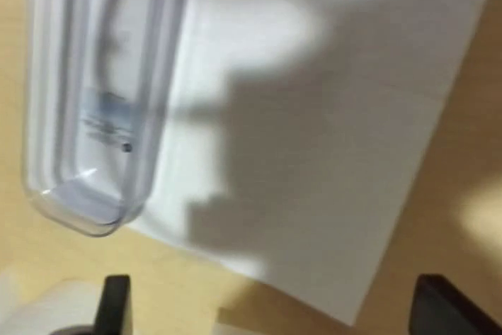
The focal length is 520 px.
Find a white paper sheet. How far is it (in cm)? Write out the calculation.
Pixel: (318, 68)
Opposite edges: (178, 60), (420, 158)
Size in pixels = √((420 − 178)² + (158 − 60)²) = 261 px
Physical size ≈ 15.8 cm
Depth = focal length × physical size ÷ size in pixels = 520 × 15.8 ÷ 261 = 31.5 cm
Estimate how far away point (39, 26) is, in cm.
36.9
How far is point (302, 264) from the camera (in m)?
0.349
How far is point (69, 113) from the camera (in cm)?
38.3
